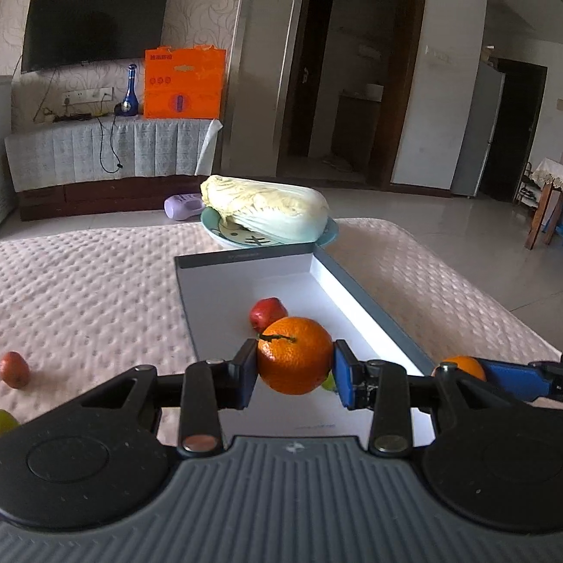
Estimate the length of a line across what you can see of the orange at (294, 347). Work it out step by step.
Actual span ~ 3.6 cm
Endpoints: (292, 394), (297, 317)
Apparent span = sqrt((297 - 292)**2 + (394 - 317)**2) = 77 px
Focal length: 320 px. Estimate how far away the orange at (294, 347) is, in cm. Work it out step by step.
Depth = focal length * actual span / apparent span = 320 * 3.6 / 77 = 15.0 cm
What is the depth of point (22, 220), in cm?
134.1
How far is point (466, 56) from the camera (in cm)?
212.9
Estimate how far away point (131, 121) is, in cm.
135.8
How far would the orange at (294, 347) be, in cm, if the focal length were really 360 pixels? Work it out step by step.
Depth = focal length * actual span / apparent span = 360 * 3.6 / 77 = 16.8 cm
